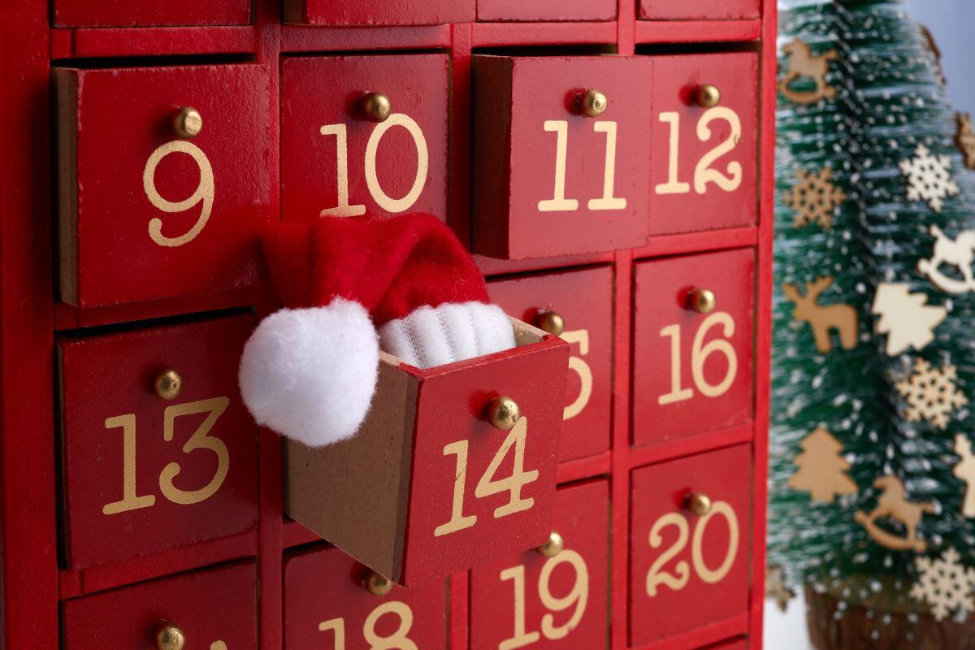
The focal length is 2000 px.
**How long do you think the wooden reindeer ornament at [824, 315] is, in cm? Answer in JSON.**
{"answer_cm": 3.3}

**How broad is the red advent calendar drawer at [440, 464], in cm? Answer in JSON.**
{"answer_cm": 5.8}

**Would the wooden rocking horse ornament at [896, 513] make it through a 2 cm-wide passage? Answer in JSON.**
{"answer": false}

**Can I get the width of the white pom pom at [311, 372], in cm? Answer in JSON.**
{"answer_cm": 3.6}

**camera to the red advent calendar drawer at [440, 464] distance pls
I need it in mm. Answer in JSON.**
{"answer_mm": 485}

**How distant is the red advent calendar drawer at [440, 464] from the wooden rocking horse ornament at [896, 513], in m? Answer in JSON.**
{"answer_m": 0.319}

